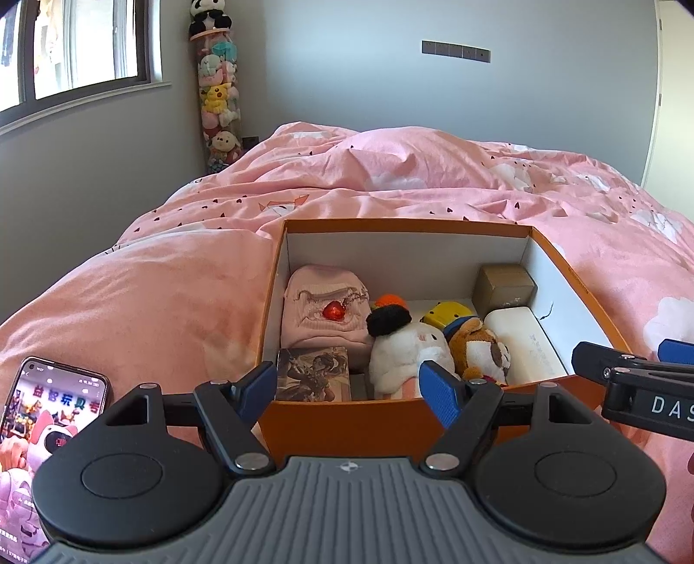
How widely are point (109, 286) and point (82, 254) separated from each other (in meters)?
1.272

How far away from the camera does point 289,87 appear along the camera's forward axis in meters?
1.770

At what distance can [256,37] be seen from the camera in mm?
1563

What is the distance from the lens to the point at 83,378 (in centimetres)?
14.4

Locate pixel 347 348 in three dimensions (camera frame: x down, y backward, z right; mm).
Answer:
(49, -274, -1)

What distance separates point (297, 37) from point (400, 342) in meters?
2.115

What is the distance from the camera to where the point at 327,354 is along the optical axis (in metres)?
0.265

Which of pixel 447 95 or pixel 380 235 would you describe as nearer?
pixel 380 235

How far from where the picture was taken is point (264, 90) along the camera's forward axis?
5.875 ft

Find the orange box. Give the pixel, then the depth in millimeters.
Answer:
(347, 423), 177 millimeters

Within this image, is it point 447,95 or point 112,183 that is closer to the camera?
point 112,183

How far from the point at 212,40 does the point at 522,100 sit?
198.7 centimetres

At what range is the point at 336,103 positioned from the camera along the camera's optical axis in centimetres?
181.3

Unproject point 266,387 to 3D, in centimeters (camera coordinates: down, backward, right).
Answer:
(3.7, -11.7, -3.1)

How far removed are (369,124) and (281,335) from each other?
6.365 ft

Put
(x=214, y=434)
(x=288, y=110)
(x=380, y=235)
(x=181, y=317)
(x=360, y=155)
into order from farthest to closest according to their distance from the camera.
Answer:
1. (x=288, y=110)
2. (x=360, y=155)
3. (x=380, y=235)
4. (x=181, y=317)
5. (x=214, y=434)

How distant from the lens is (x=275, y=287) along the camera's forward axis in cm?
26.5

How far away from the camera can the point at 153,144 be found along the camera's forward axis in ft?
4.548
